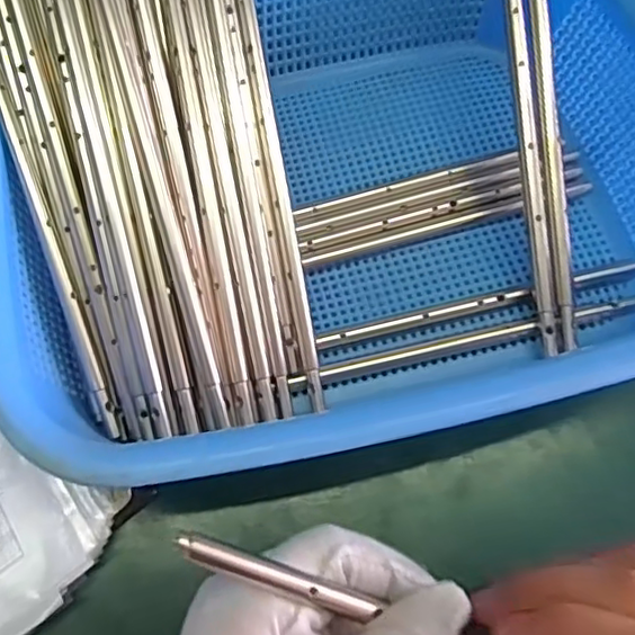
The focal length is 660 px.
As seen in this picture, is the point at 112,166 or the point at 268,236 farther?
the point at 268,236

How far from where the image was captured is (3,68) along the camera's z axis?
0.25 m

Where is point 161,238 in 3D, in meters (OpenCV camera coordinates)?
(-0.063, -0.032, 0.258)

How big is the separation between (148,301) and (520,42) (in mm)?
194

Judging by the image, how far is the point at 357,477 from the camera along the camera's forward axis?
0.953ft

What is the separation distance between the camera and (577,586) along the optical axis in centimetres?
20.7

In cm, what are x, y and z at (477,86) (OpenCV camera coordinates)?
(7.5, -11.2, 32.0)

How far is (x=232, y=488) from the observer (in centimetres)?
28.2

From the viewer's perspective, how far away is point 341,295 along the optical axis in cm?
30.6

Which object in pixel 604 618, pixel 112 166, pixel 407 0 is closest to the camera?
pixel 604 618

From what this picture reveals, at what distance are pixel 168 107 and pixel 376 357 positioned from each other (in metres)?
0.14

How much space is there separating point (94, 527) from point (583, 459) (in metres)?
0.20

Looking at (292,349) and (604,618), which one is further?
(292,349)

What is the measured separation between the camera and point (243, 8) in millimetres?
273

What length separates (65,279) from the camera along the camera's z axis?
0.840ft

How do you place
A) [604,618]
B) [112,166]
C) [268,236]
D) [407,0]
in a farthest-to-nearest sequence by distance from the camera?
1. [407,0]
2. [268,236]
3. [112,166]
4. [604,618]

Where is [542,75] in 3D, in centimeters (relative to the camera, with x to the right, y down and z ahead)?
(9.5, -10.4, 29.0)

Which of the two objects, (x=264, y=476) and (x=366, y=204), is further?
(x=366, y=204)

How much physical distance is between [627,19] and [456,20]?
0.229 feet

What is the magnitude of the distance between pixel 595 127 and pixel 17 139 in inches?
10.32

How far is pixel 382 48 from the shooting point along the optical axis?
0.32 metres

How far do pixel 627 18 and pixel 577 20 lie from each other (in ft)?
0.09

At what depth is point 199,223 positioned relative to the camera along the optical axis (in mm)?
266
